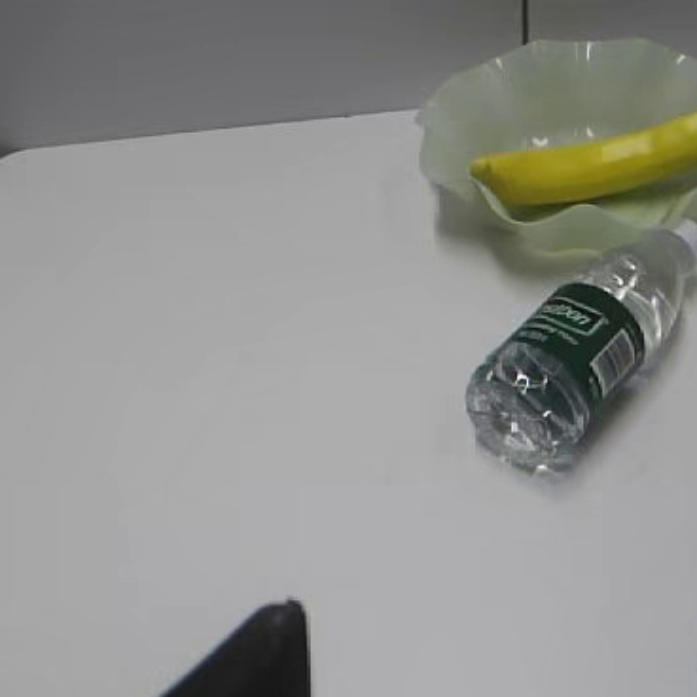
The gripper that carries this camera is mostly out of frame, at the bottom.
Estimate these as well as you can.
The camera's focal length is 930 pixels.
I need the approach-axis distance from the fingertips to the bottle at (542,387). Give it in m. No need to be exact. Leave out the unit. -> 0.31
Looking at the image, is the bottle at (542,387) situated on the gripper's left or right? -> right
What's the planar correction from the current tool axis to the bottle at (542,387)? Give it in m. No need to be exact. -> right 0.02, then down 0.07
